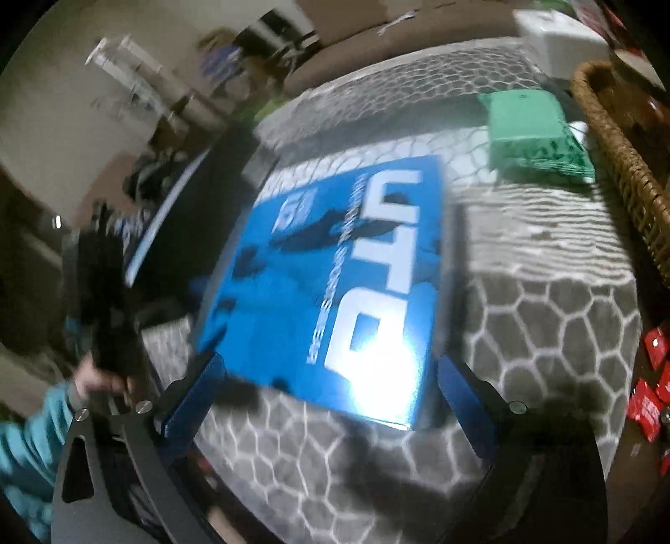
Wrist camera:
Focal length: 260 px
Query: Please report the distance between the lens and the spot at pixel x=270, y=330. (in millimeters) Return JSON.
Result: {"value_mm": 168}
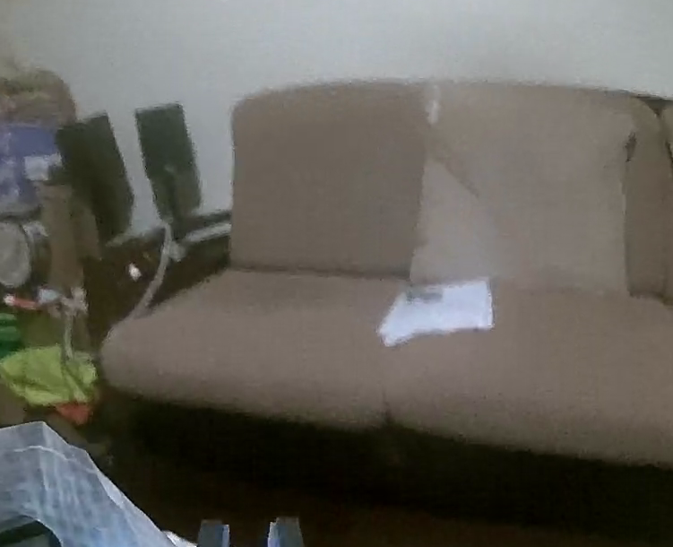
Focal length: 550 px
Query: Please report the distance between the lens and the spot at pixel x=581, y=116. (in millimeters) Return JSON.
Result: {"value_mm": 1250}
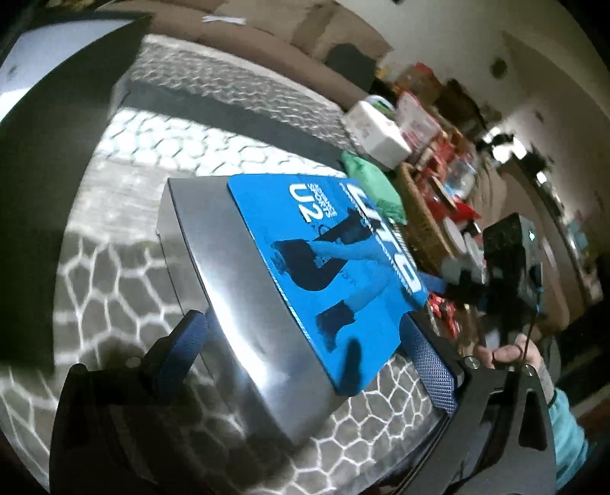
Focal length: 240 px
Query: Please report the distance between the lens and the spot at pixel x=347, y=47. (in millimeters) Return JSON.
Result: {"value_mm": 1162}
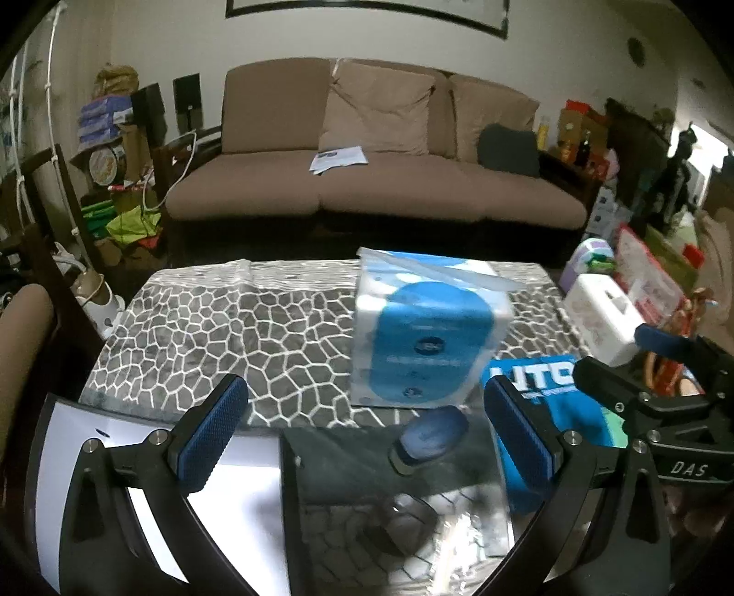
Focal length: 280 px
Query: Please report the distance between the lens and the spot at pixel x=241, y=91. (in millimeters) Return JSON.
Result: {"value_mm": 1095}
